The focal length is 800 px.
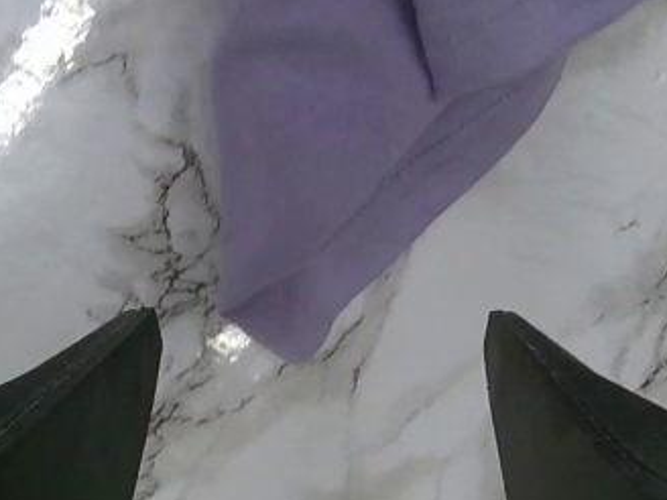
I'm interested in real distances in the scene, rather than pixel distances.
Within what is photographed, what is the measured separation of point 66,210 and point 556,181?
13.3 centimetres

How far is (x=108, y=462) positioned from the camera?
122 millimetres

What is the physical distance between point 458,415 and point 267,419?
0.059m

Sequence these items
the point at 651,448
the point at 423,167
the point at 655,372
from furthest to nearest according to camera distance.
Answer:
the point at 655,372
the point at 423,167
the point at 651,448

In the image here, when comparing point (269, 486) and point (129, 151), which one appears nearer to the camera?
point (129, 151)

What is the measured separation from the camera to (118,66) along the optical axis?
7.71 inches

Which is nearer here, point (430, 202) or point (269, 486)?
point (430, 202)

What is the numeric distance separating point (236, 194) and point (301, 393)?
2.95 inches

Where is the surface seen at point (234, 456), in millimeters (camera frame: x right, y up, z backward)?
(-29, -62, -241)

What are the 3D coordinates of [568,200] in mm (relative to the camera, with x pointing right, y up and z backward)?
(67, 14, -223)

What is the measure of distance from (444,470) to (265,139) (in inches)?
5.18

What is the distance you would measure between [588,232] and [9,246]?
159 mm

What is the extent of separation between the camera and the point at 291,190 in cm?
17.9

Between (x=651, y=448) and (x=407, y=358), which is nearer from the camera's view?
(x=651, y=448)

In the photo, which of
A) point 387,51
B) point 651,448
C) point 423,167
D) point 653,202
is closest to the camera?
point 651,448

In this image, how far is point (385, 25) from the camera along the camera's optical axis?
162mm

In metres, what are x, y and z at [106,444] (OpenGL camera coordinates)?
(-0.034, -0.029, -0.120)

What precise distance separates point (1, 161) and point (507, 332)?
13.5 centimetres

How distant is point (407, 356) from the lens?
236mm

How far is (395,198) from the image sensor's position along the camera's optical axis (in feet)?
0.667

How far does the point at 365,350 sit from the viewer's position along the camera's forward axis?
0.765ft

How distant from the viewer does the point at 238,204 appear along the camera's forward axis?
0.187 metres

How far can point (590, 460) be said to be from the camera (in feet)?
0.285
